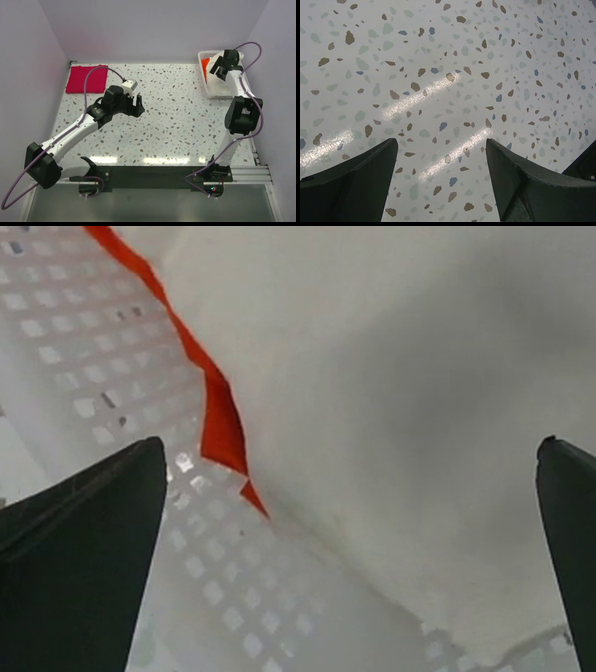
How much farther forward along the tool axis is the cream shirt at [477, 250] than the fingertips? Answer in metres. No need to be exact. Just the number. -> 0.07
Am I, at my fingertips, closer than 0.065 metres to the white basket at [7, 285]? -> No.
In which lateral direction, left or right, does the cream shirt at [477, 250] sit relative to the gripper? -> right
